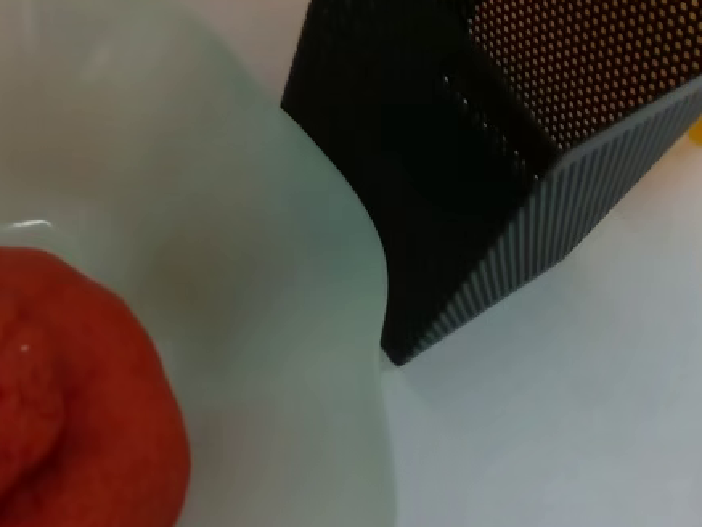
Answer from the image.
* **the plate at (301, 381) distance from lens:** 0.224 meters.
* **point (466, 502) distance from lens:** 0.263 meters.
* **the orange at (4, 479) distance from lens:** 0.186 meters.
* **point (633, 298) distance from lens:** 0.308 meters.
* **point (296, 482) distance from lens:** 0.215 meters.
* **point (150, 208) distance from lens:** 0.254 meters.
